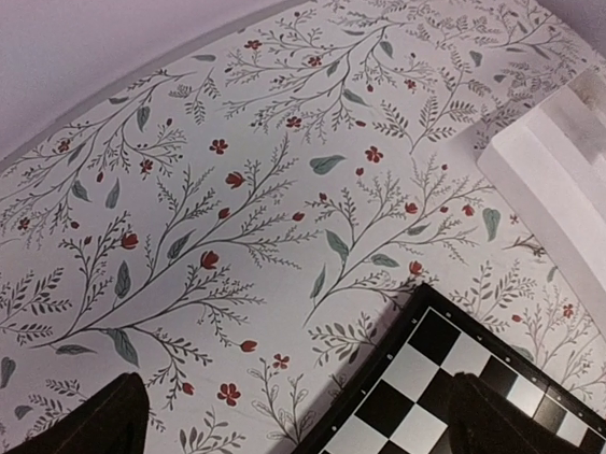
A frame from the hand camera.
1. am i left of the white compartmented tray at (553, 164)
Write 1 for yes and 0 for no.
1
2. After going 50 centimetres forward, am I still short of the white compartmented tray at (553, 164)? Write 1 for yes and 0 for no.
0
